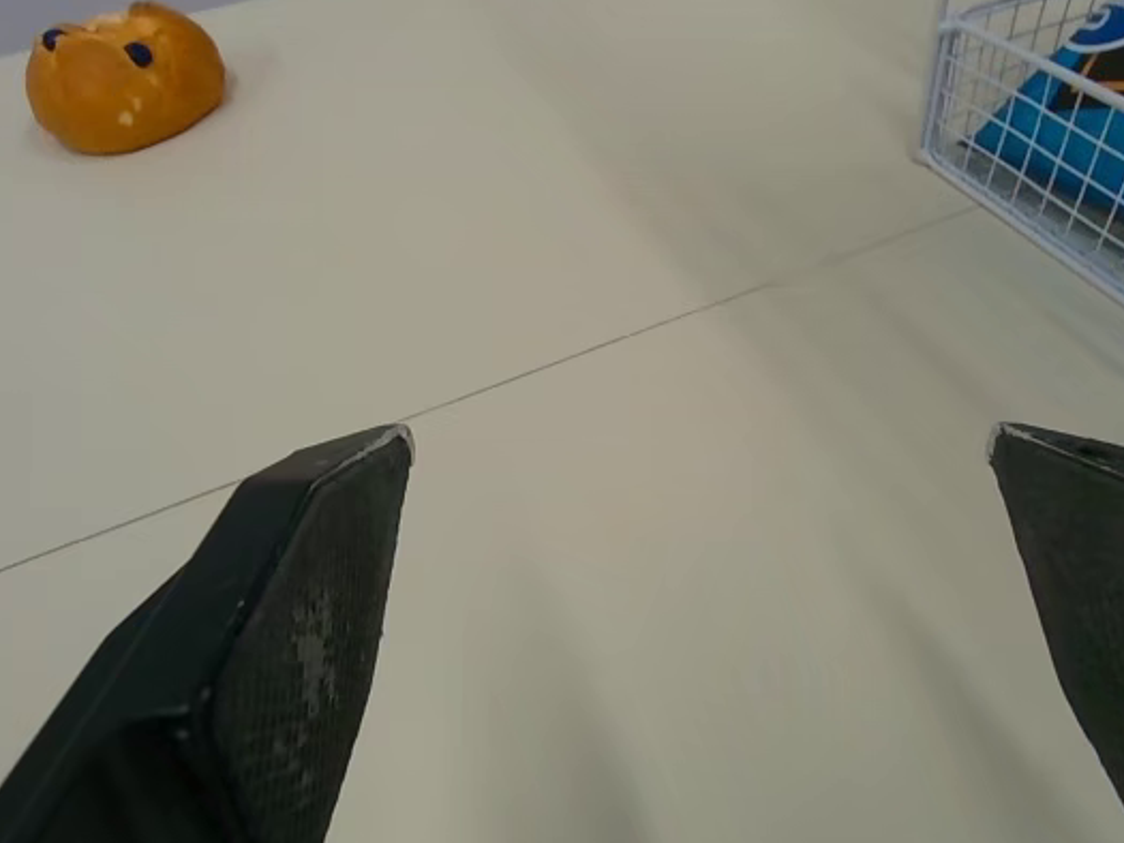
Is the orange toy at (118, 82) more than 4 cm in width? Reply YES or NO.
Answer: YES
